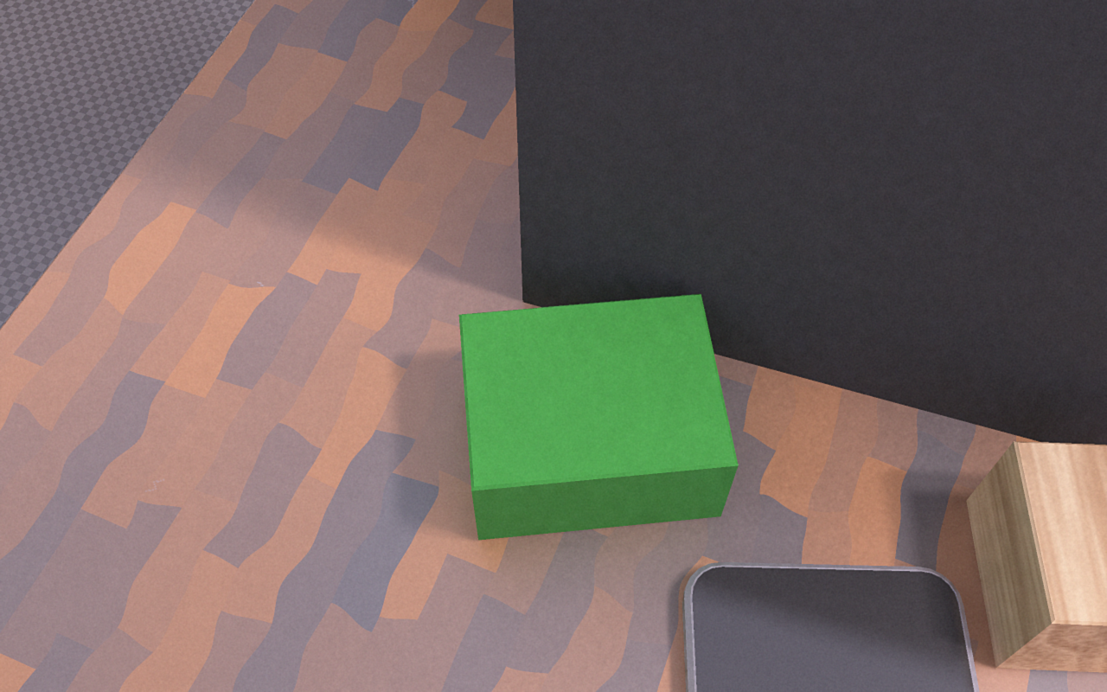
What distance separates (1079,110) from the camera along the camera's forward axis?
0.23 m

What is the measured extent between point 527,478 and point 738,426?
0.08m

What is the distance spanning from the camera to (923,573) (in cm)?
29.6

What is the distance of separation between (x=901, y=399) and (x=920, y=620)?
7.2 cm

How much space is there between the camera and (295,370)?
33.9cm

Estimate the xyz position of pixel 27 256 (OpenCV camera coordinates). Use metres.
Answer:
(-0.556, -0.094, 1.142)

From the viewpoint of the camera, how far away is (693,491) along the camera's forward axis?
0.29 metres

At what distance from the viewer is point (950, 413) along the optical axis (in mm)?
330

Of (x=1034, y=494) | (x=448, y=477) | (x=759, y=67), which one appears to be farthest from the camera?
(x=448, y=477)

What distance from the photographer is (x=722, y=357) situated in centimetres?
34.2

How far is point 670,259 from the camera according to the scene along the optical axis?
0.31 meters

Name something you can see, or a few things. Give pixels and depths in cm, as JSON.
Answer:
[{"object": "box", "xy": [594, 417], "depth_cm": 29.1}]

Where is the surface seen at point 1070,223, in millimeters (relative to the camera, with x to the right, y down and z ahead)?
(120, -29, 252)

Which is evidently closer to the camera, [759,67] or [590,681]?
[759,67]

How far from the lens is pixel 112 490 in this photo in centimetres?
31.7

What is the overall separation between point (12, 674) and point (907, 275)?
0.26m

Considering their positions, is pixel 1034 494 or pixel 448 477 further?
pixel 448 477

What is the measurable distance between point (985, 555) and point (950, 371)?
53mm
